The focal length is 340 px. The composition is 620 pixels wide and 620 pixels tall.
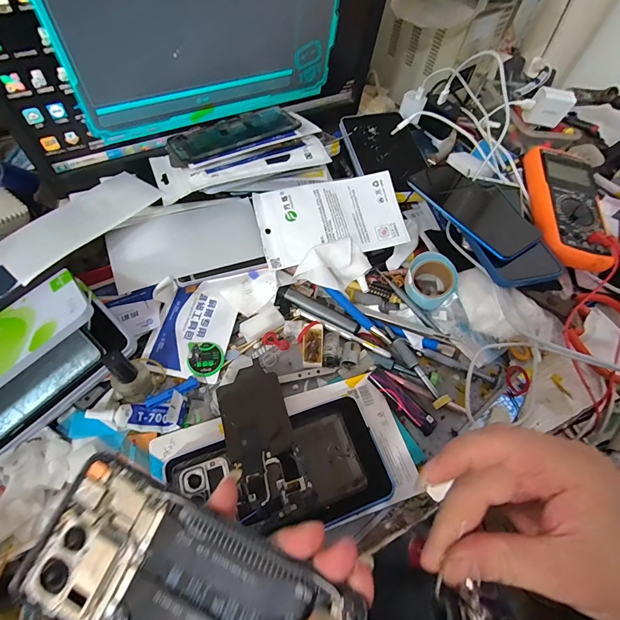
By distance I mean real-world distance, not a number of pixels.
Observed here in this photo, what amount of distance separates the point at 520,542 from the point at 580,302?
0.353 m

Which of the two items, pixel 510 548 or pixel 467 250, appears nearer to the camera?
pixel 510 548

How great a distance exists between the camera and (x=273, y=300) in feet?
1.326

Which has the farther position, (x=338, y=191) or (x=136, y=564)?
(x=338, y=191)

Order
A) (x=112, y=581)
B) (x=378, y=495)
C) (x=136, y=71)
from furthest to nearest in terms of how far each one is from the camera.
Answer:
1. (x=136, y=71)
2. (x=378, y=495)
3. (x=112, y=581)

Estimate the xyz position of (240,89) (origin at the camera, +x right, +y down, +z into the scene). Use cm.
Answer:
(-8.8, -27.8, 42.3)

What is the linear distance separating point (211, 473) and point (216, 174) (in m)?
0.312

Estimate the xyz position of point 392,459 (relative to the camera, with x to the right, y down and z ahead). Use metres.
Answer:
(0.078, 0.142, 0.325)

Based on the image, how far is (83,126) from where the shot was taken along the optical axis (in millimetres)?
361

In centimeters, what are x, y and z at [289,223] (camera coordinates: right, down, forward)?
(-2.5, -10.5, 40.7)

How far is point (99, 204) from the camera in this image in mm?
378

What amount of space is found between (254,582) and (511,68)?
2.857 feet

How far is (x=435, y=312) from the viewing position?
0.418 meters

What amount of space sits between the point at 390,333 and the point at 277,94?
0.348 metres

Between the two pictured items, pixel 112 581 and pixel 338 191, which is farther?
pixel 338 191

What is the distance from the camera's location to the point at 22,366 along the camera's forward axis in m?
0.252

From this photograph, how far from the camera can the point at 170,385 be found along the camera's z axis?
0.352m

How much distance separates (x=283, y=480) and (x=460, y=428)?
188 mm

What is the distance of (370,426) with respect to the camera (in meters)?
0.340

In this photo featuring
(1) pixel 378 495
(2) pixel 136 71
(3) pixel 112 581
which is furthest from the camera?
(2) pixel 136 71

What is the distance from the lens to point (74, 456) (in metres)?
0.290

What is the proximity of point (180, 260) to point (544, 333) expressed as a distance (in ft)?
1.391

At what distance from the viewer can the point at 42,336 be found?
266 millimetres
